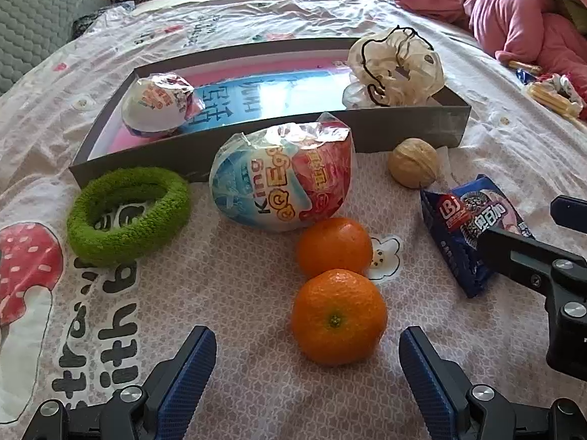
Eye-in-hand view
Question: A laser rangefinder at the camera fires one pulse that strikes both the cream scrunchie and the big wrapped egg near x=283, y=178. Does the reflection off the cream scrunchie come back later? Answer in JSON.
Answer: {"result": "yes"}

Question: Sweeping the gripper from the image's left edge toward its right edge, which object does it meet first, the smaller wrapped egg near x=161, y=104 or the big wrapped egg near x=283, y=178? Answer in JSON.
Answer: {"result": "the smaller wrapped egg"}

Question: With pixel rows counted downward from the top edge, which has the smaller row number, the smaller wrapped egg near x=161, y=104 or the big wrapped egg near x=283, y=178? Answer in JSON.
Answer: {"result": "the smaller wrapped egg"}

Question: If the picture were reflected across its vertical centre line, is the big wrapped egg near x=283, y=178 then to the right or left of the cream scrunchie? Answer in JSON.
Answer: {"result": "right"}

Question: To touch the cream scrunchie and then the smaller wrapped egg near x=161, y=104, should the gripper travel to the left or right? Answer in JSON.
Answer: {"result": "left"}

